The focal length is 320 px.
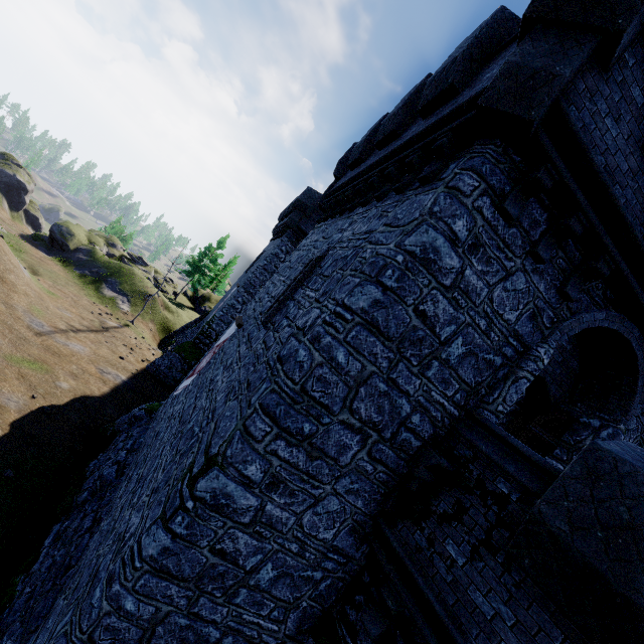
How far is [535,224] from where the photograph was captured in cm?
537

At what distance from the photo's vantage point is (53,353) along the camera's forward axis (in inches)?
654

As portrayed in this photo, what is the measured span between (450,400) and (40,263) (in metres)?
35.3

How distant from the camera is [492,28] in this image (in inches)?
250

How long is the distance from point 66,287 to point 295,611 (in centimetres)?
3028

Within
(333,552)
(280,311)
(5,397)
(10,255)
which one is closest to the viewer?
(333,552)

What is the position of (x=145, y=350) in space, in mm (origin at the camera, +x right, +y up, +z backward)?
(-13702, -2225, -24984)

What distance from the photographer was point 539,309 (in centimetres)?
575

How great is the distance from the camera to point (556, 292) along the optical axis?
5.76m

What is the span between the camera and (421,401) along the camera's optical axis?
550 centimetres

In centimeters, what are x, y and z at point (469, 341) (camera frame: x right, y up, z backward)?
(252, -34, -550)

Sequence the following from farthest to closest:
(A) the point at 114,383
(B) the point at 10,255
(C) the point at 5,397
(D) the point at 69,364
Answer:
(B) the point at 10,255
(A) the point at 114,383
(D) the point at 69,364
(C) the point at 5,397

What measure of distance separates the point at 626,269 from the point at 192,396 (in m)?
10.5

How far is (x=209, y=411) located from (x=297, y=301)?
311 cm

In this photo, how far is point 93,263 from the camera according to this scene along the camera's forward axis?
108 feet

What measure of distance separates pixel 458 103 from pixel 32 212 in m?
61.1

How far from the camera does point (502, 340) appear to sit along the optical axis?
18.6ft

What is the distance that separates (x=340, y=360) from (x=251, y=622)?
4826mm

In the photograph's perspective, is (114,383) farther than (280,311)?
Yes

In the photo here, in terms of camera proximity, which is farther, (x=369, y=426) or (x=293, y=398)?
(x=369, y=426)

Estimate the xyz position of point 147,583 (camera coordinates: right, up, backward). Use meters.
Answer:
(-2.65, -3.97, -4.89)

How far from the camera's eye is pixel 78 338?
19703 millimetres

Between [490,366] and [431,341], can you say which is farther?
[490,366]
